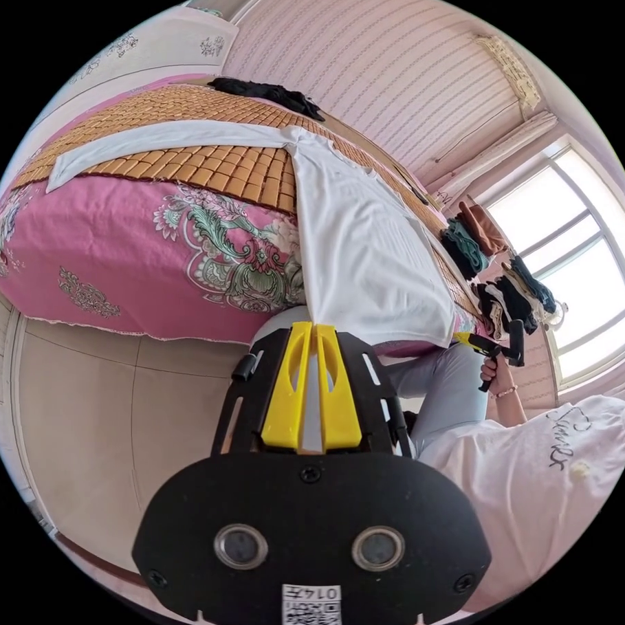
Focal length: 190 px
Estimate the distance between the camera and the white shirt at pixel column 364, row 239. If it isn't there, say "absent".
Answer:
0.32m
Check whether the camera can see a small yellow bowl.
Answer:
nope
